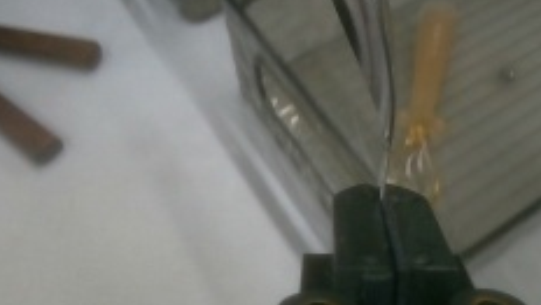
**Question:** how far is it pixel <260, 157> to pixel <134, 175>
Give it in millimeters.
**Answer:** 62 millimeters

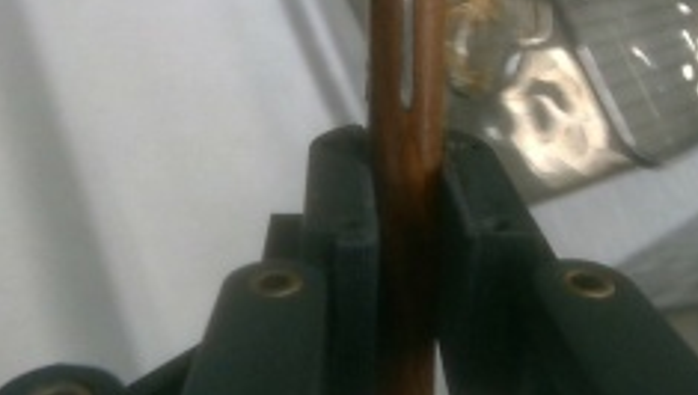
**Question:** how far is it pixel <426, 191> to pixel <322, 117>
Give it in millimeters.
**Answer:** 128 millimeters

